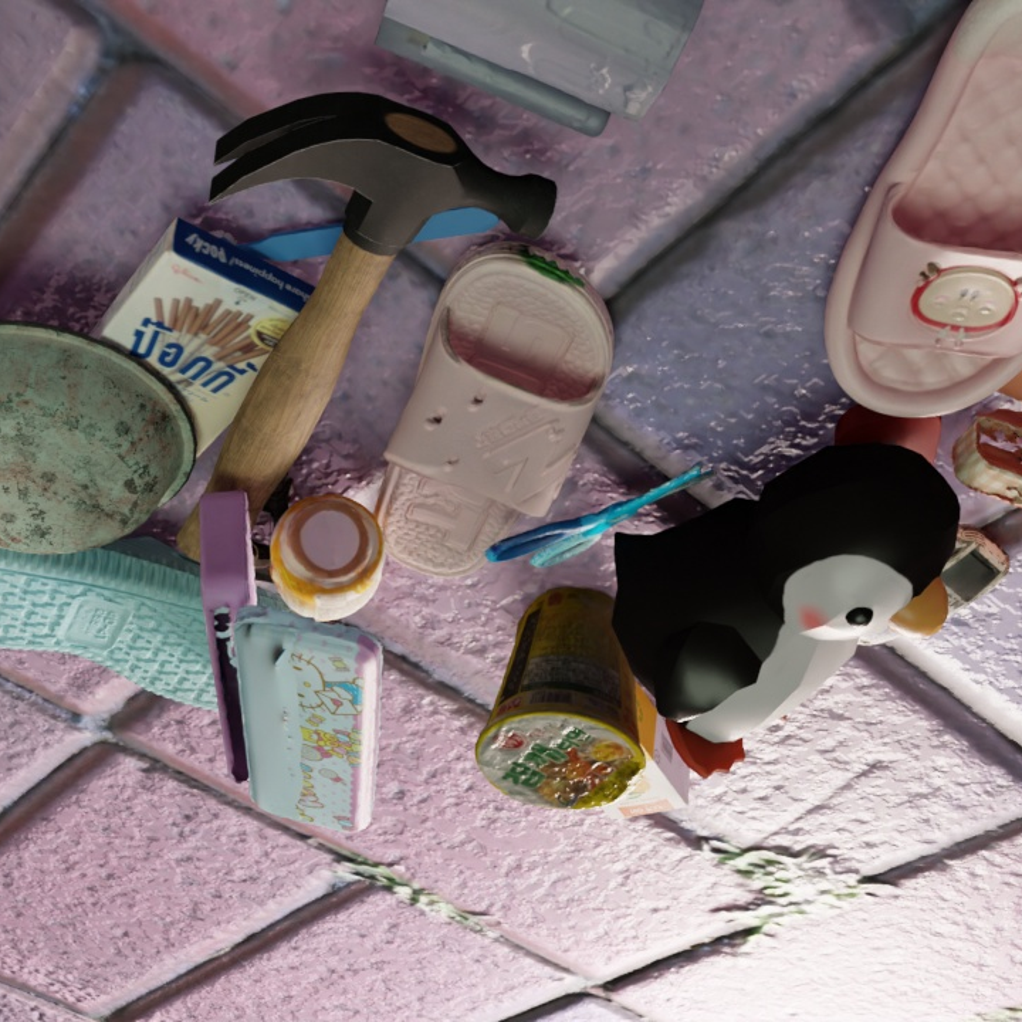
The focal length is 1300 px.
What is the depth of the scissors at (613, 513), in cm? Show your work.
Opposite edges: (488, 560), (712, 473)
True size across the view ~ 13.0 cm
Apparent size = sqrt((712 - 488)**2 + (560 - 473)**2) = 240 px
Distance from the camera = focal length * true size / apparent size = 1300 * 13.0 / 240 = 70.4 cm
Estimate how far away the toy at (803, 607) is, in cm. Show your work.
Opposite edges: (620, 647), (958, 505)
True size across the view ~ 18.9 cm
Apparent size = sqrt((958 - 620)**2 + (647 - 505)**2) = 367 px
Distance from the camera = focal length * true size / apparent size = 1300 * 18.9 / 367 = 66.9 cm
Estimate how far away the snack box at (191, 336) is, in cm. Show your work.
Opposite edges: (304, 281), (198, 453)
True size across the view ~ 10.3 cm
Apparent size = sqrt((304 - 198)**2 + (453 - 281)**2) = 202 px
Distance from the camera = focal length * true size / apparent size = 1300 * 10.3 / 202 = 66.3 cm
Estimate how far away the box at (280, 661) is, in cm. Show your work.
Opposite edges: (244, 493), (285, 818)
True size across the view ~ 17.9 cm
Apparent size = sqrt((285 - 244)**2 + (818 - 493)**2) = 328 px
Distance from the camera = focal length * true size / apparent size = 1300 * 17.9 / 328 = 70.9 cm
